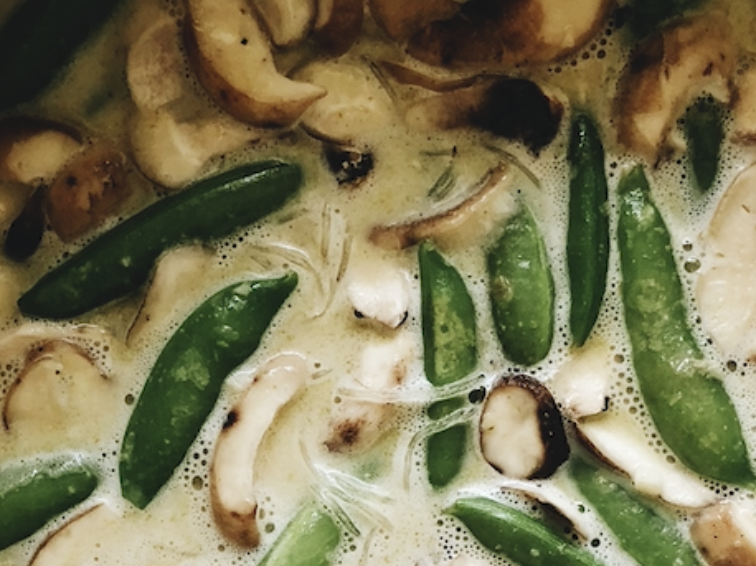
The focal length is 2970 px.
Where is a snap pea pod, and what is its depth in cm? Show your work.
Location: (672, 344)
Endpoints: (618, 182), (717, 482)
Size in the image = √((717 − 618)² + (482 − 182)²) = 316 px
True size ≈ 5.7 cm
Distance = focal length × true size / size in the image = 2970 × 5.7 / 316 = 53.6 cm
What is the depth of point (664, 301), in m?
0.537
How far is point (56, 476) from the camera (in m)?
0.536
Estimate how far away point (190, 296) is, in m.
0.538
